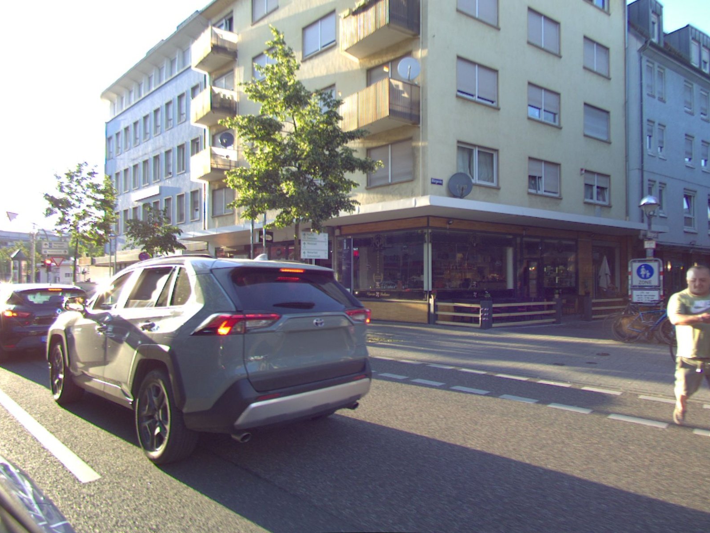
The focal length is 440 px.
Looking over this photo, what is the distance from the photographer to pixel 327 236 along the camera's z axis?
13.2 metres

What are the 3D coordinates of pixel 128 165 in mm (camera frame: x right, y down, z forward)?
(-17004, -7394, 34007)

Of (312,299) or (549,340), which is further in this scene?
(549,340)

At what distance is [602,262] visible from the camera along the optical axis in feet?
69.8

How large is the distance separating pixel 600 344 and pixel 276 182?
9563mm

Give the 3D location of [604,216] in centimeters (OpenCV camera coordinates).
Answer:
(1186, -230, 2052)

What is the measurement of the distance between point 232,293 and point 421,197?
10.3m

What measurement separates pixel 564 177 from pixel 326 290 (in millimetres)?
18188

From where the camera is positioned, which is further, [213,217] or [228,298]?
[213,217]

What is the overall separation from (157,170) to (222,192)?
30.2 ft

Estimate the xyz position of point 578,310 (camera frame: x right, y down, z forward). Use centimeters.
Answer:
(993, 188, 1919)

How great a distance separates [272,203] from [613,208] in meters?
17.1

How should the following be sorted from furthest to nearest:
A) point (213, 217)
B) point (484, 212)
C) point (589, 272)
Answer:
point (213, 217), point (589, 272), point (484, 212)

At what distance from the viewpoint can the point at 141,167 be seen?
32.3 m

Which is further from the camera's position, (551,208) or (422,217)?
(551,208)

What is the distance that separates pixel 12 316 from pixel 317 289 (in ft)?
25.1

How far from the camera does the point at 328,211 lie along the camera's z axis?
12.4 m

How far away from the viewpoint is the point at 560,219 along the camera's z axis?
16178mm

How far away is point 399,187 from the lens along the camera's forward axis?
15.9m

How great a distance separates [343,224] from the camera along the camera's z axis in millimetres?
17519

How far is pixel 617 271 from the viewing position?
2177 centimetres

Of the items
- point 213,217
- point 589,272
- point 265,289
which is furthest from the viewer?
point 213,217

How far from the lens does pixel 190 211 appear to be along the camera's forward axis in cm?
2701
